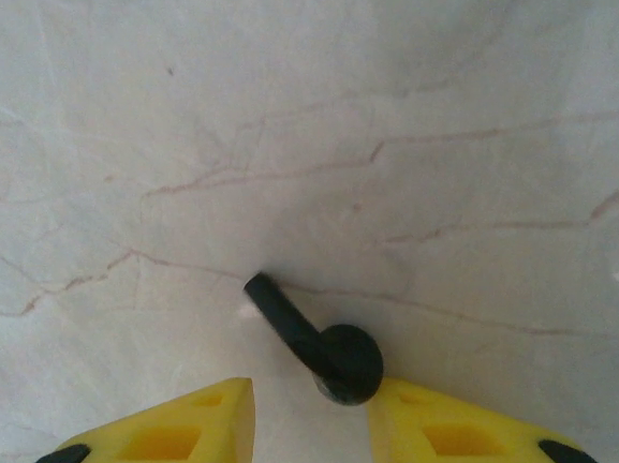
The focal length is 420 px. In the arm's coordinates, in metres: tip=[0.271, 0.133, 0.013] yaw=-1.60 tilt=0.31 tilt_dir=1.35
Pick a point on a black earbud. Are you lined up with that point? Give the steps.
Black earbud: pixel (343, 357)
Where the gripper would land: (316, 385)
Error right in the picture: about 0.009 m
Error up in the picture: about 0.020 m
Picture right, in the arm's axes = (cos(yaw), sin(yaw)) = (cos(-1.60), sin(-1.60)) = (-0.029, -1.000)
Picture up, in the arm's axes = (-sin(yaw), cos(yaw)) = (1.000, -0.029)
Move = error right * picture right + error up * picture up = 0.009 * (-0.029, -1.000) + 0.020 * (1.000, -0.029) = (0.020, -0.010) m
New position = tip + move = (0.271, 0.133) + (0.020, -0.010) = (0.291, 0.123) m
Length of the move = sqrt(0.020^2 + (-0.010)^2) = 0.022 m
Lined up (within 0.02 m)? 0.022 >= 0.02, so no
